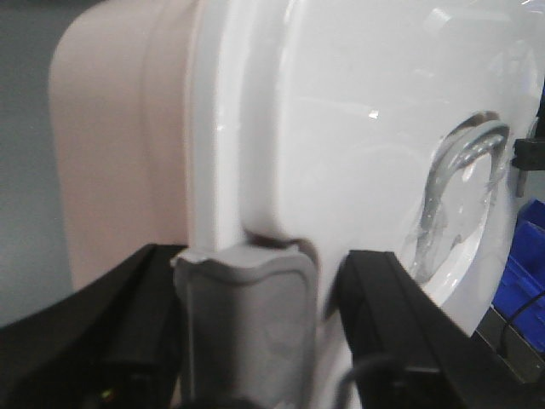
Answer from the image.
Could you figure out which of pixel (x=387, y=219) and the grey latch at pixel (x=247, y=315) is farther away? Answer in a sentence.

In terms of distance to the camera, between pixel (x=387, y=219) and the grey latch at pixel (x=247, y=315) the larger belongs to pixel (x=387, y=219).

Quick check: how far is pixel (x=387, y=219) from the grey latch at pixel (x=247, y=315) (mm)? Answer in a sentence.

Between pixel (x=387, y=219) and the grey latch at pixel (x=247, y=315), the distance is 67 millimeters.

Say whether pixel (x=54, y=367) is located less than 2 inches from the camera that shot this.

no

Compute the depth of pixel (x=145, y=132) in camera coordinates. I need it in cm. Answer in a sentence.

The estimated depth of pixel (x=145, y=132) from the camera is 10.2 centimeters.

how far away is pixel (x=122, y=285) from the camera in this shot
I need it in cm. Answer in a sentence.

The camera is separated from pixel (x=122, y=285) by 8.5 centimeters.

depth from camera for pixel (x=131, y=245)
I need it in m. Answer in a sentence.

The range from the camera to pixel (x=131, y=245) is 0.125 meters.

